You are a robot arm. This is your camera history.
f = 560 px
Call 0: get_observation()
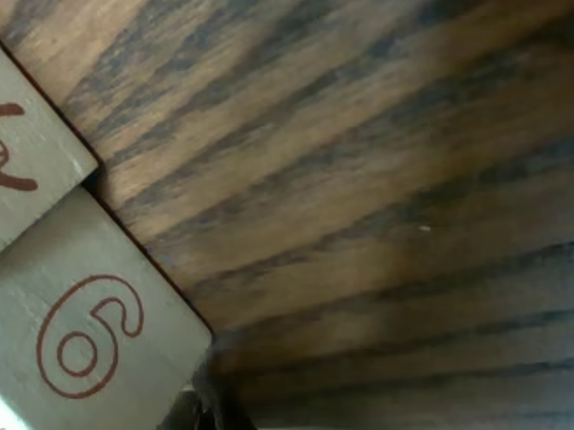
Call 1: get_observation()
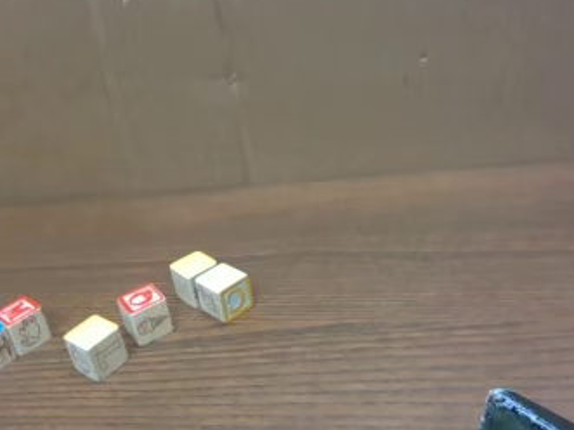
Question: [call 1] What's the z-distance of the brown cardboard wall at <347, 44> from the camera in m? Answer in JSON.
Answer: {"value_m": 0.57}

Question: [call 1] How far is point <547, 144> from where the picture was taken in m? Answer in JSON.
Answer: {"value_m": 0.58}

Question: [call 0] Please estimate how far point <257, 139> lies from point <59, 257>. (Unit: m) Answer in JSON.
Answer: {"value_m": 0.03}

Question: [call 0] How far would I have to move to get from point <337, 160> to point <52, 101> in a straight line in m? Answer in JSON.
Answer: {"value_m": 0.04}

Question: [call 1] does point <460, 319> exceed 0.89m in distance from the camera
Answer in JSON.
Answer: {"value": false}

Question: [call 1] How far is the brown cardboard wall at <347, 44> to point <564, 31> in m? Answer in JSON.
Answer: {"value_m": 0.19}

